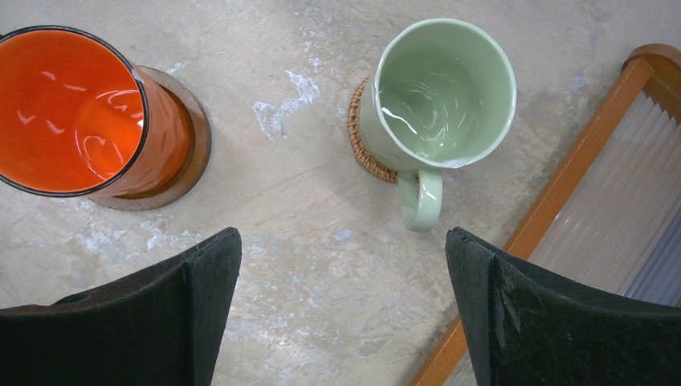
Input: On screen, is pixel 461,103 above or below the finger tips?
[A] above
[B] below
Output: A
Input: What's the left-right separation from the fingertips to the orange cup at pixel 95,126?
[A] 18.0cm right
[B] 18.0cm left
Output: B
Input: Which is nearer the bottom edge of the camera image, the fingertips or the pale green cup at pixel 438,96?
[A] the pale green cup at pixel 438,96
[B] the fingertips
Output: B
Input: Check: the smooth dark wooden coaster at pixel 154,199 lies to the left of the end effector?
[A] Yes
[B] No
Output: A
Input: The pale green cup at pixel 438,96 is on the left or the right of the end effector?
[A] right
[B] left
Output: A
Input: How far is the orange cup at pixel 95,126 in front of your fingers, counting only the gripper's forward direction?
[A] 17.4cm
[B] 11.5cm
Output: B
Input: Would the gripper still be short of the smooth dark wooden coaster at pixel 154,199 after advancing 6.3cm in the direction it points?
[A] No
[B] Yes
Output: B
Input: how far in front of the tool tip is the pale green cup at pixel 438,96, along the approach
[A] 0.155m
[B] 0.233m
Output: A
